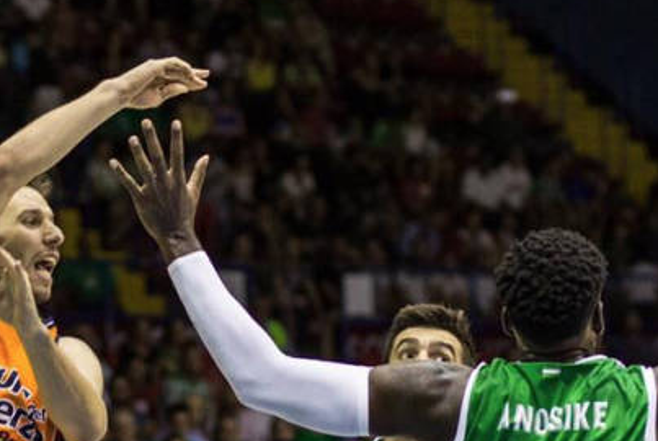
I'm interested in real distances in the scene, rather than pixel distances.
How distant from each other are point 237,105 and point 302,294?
9.42 ft

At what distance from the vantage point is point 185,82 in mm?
5625

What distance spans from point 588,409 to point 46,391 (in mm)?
1659

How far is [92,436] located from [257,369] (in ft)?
4.24

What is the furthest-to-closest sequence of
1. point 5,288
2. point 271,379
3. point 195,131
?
point 195,131 → point 5,288 → point 271,379

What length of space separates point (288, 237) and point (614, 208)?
181 inches

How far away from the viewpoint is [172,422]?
1407cm

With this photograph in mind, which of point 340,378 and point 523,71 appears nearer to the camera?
point 340,378

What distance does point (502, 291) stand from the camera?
4.43 meters

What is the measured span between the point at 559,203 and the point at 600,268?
53.4 ft

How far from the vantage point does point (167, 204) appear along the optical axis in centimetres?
448

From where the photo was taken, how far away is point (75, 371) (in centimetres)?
537

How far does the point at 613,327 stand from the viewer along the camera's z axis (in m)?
18.5

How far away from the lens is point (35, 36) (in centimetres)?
1812

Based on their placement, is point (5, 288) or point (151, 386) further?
point (151, 386)

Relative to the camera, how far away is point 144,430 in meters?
14.1

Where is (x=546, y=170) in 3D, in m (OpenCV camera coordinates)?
(2.30, -0.53, 21.12)

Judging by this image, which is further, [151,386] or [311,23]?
[311,23]

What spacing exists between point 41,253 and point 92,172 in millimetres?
11227

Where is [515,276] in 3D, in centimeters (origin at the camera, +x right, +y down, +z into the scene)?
(41, 12, 438)

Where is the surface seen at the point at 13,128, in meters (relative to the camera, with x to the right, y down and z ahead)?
(-2.67, -0.78, 17.10)

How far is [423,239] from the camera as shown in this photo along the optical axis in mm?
18869

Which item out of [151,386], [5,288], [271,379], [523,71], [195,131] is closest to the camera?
[271,379]
